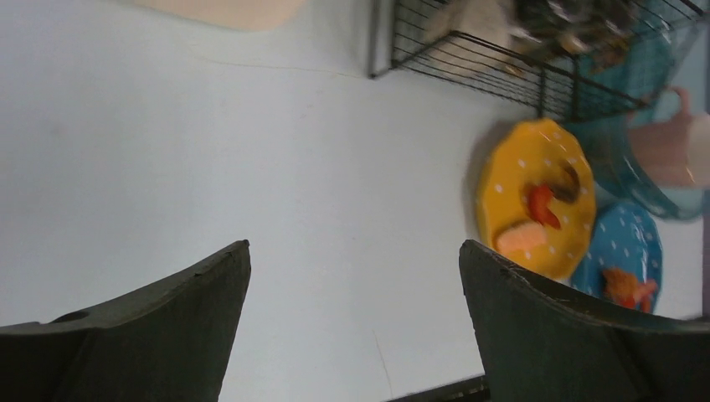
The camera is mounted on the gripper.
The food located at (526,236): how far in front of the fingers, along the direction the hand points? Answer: approx. 0.151m
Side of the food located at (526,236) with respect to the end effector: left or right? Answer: right
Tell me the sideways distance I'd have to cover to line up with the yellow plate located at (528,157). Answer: 0.203m to the right
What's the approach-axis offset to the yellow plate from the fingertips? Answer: approx. 0.231m
